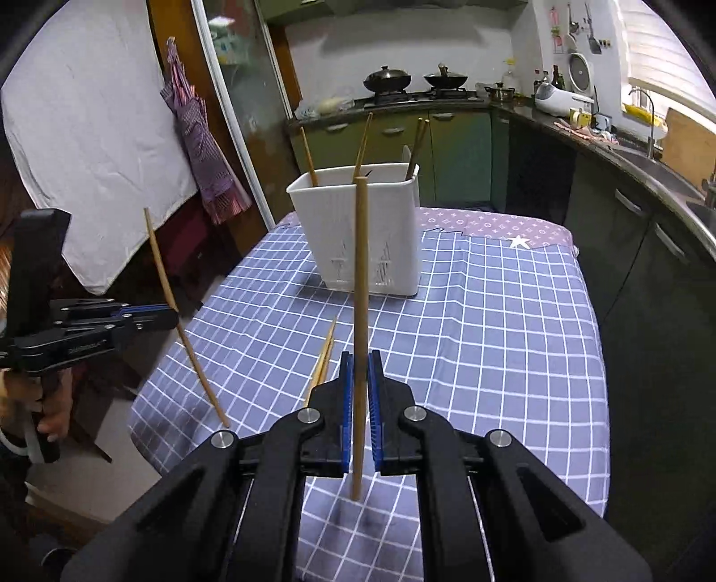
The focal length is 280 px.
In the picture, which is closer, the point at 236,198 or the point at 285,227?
the point at 285,227

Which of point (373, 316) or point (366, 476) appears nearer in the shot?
point (366, 476)

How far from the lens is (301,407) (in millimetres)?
274

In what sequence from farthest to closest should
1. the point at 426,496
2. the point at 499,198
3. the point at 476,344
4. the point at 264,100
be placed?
the point at 499,198
the point at 264,100
the point at 476,344
the point at 426,496

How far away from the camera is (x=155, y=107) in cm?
78.2

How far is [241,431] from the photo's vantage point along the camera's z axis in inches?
10.25

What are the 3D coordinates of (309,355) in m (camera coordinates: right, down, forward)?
(-0.055, 0.071, 0.321)

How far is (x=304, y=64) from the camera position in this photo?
5.032 ft

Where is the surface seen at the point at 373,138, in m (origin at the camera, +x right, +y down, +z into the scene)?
(0.110, -0.966, 1.499)

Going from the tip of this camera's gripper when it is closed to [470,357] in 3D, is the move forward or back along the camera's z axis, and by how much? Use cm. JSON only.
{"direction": "forward", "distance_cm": 14.6}

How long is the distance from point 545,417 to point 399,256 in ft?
0.783

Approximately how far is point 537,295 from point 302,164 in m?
1.722

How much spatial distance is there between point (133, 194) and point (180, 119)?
424 millimetres

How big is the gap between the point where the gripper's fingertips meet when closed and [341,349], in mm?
191

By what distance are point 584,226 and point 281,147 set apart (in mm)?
1629

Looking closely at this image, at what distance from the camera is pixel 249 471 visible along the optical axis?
6.4 cm

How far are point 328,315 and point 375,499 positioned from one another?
0.764ft

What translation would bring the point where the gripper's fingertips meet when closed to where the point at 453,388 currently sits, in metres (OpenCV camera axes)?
(0.097, 0.057, 0.125)

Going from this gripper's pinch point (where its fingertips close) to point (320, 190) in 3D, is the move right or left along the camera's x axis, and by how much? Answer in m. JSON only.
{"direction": "left", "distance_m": 0.038}

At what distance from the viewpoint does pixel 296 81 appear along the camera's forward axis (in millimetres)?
1625

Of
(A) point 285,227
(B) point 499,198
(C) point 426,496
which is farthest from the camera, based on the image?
(B) point 499,198

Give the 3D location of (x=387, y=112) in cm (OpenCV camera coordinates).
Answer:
(19.1, -108.6, 136.8)

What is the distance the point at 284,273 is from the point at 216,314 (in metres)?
0.135

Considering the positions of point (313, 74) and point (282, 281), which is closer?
point (282, 281)

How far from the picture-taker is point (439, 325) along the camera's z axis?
310 millimetres

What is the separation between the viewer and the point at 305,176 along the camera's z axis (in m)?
0.322

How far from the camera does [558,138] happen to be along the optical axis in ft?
2.259
